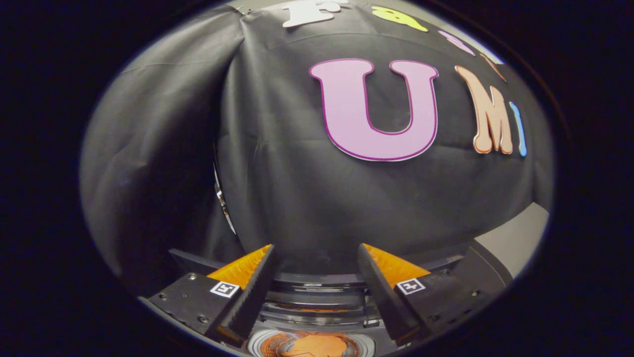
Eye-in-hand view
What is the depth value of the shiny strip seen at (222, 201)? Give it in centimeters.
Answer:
34.2 centimeters
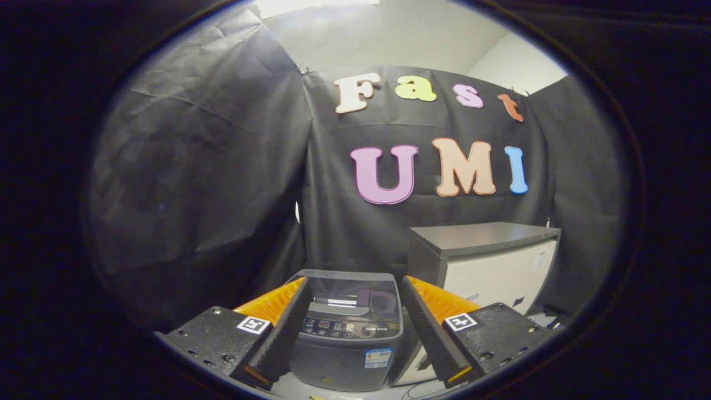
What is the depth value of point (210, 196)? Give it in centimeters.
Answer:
35.0 centimeters
